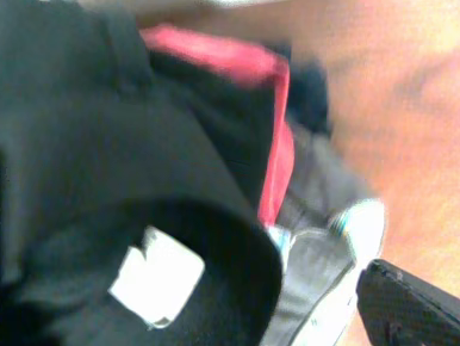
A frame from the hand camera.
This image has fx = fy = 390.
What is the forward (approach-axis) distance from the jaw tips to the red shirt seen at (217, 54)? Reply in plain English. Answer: Something like 0.166 metres.
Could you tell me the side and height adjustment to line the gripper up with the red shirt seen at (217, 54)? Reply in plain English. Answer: 0.025 metres right and 0.018 metres up in the gripper's own frame.
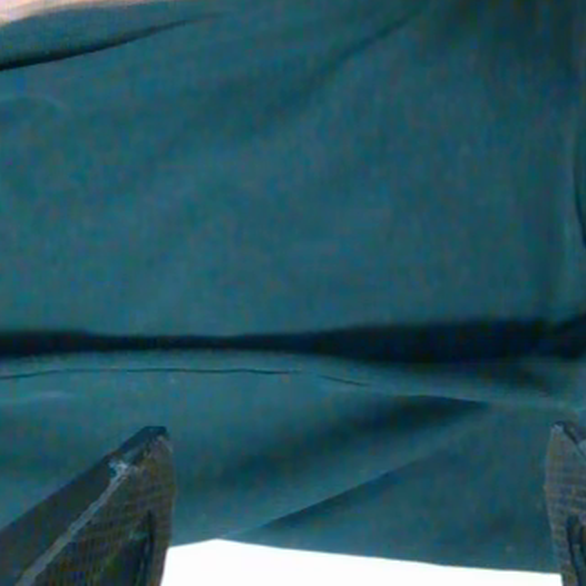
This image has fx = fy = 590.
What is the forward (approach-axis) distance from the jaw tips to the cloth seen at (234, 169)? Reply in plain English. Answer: Something like 0.205 metres.
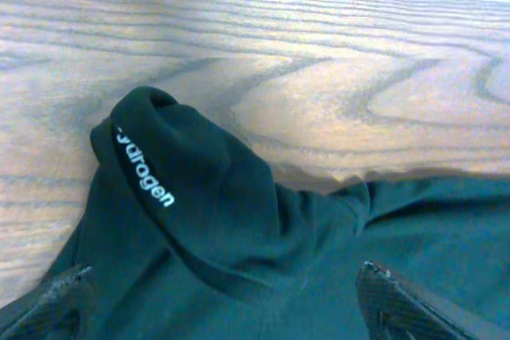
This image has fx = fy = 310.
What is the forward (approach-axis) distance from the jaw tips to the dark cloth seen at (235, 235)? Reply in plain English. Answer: Something like 0.059 metres.
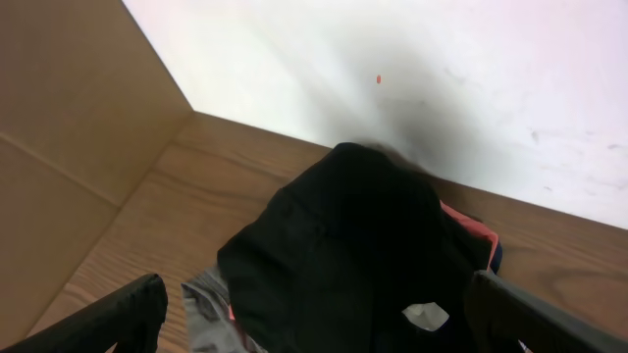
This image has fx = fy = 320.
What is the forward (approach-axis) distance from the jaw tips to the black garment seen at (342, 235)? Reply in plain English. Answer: Something like 0.171 metres.
